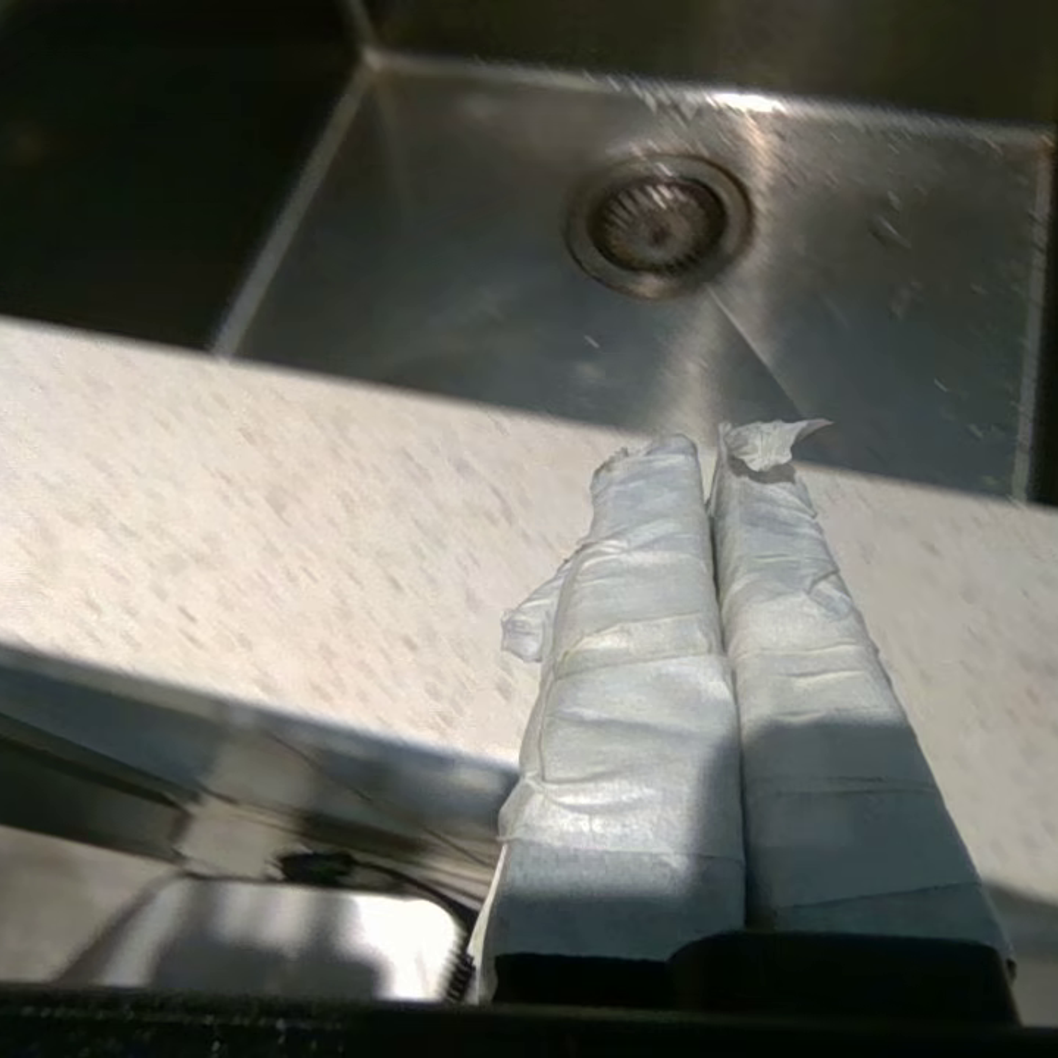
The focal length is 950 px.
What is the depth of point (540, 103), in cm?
65.6
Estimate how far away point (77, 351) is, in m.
0.305
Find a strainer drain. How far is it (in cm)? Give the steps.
Pixel: (660, 210)
Endpoints: (567, 227), (747, 227)
Apparent span = 747 − 567 = 180 px
Physical span ≈ 11.4 cm
Depth = focal length × physical span / apparent span = 950 × 11.4 / 180 = 60.2 cm
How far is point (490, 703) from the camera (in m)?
0.245
